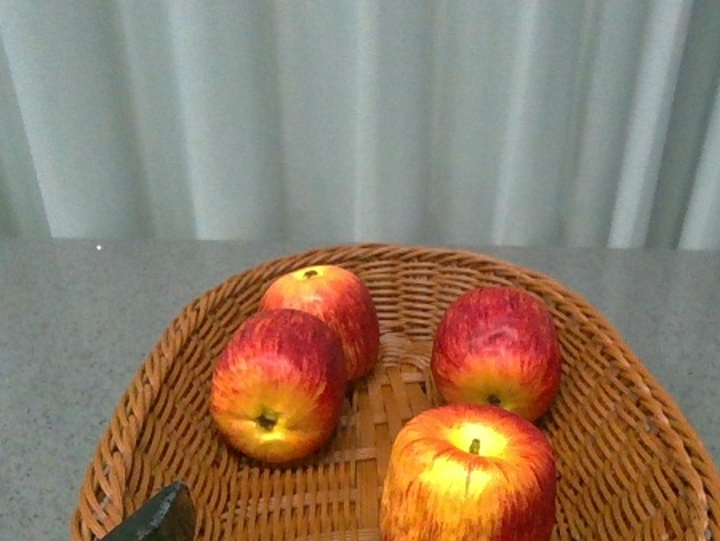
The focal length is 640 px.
### The red apple at (x=495, y=341) right of the gripper? Return a boolean.
True

### How far does the TCP still need to travel forward to reach the level of the red apple at (x=495, y=341)? Roughly is fine.
20 centimeters

